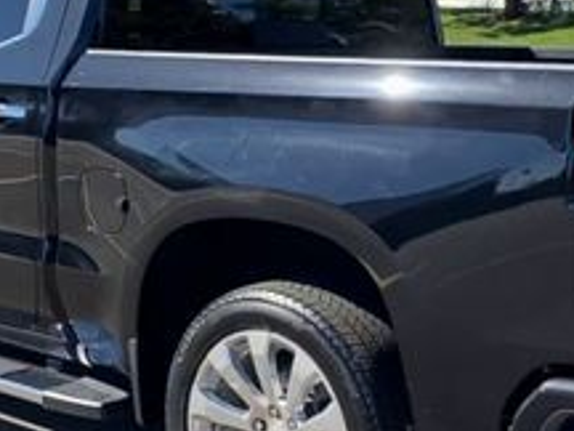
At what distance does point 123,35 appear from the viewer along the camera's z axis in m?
4.45

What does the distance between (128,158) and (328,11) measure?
4.19 ft

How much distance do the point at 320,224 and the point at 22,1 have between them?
59.0 inches

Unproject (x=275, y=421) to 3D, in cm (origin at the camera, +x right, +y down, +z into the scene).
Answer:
(-3, 56, 387)

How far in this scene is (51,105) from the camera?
4.32m

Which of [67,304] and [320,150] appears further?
[67,304]

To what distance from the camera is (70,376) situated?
4535mm

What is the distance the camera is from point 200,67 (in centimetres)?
396

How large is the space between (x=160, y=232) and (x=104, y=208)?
25 centimetres

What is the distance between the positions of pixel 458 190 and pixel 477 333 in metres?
0.35

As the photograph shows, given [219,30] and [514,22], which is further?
[514,22]

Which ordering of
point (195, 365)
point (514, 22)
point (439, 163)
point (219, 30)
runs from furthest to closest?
1. point (514, 22)
2. point (219, 30)
3. point (195, 365)
4. point (439, 163)

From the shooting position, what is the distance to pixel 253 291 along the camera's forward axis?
3.88m

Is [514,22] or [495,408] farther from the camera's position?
[514,22]

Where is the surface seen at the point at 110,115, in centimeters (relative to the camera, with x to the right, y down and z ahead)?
(-51, -29, 417)

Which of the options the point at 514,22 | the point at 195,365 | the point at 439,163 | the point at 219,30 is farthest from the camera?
the point at 514,22

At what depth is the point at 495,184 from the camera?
331 centimetres

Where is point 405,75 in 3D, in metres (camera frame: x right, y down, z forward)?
(0.29, -0.34, 3.46)

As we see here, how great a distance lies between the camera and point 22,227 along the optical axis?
4.48 m

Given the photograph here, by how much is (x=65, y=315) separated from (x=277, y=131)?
1124mm

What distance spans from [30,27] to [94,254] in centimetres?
76

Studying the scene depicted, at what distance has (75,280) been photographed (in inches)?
172

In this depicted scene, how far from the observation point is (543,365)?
10.9ft
